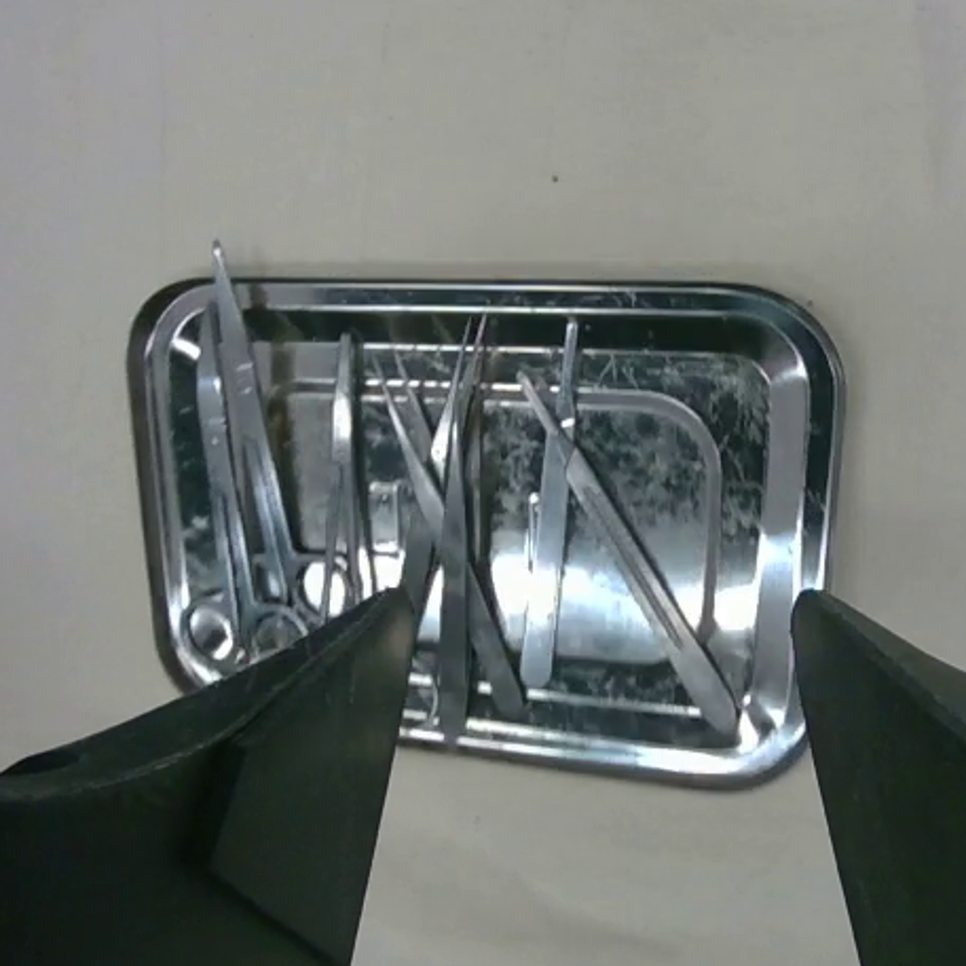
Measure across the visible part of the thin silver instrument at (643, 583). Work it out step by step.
Actual span ≈ 13.7 cm
Opposite edges: (518, 374), (732, 731)
Span in the image = √((732 − 518)² + (731 − 374)²) = 416 px
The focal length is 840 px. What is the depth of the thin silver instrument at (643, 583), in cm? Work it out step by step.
Distance = focal length × actual span / span in the image = 840 × 13.7 / 416 = 27.7 cm
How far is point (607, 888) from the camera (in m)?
0.304
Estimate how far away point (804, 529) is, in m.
0.258
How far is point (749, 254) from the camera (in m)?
0.246
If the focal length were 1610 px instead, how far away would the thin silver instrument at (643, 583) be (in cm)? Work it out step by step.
Distance = focal length × actual span / span in the image = 1610 × 13.7 / 416 = 53.0 cm
